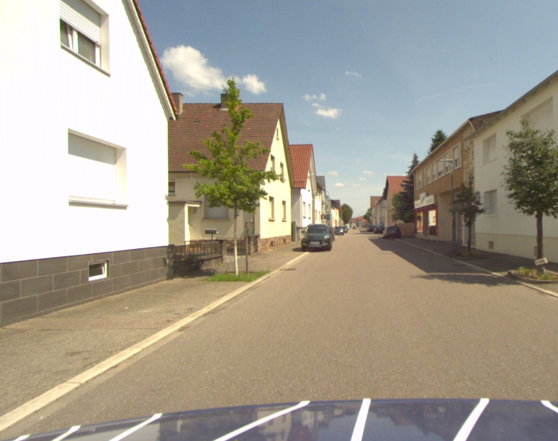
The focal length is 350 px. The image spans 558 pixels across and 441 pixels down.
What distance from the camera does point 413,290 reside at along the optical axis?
8.16 m

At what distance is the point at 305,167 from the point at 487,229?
65.6ft

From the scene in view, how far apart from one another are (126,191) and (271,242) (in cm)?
1316

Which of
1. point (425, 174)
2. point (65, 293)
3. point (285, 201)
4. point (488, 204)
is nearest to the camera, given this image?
point (65, 293)

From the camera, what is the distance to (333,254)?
19413mm

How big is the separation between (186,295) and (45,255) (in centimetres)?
304

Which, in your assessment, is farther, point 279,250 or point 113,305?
point 279,250

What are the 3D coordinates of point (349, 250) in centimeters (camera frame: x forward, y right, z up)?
(2225, 474, -193)

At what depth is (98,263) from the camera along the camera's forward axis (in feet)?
27.5

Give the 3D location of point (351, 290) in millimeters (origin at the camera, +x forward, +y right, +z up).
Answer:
(8683, 1899, -1796)

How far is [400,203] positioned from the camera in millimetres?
48400

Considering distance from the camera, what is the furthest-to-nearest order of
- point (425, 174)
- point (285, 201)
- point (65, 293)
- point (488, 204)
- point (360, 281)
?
1. point (425, 174)
2. point (285, 201)
3. point (488, 204)
4. point (360, 281)
5. point (65, 293)

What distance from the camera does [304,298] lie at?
8.18 meters

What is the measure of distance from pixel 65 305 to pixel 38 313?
0.58m

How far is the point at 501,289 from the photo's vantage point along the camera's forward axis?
771 cm

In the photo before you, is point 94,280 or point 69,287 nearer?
point 69,287

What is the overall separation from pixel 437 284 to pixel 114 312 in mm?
7555

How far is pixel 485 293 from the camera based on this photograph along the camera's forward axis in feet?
24.1

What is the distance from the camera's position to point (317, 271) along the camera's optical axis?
12.8m

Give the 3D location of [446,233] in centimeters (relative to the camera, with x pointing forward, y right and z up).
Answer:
(2641, 1394, -110)

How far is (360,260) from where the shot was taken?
52.4ft

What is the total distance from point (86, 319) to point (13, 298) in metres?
1.16

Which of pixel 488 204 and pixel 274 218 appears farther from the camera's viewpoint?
pixel 274 218
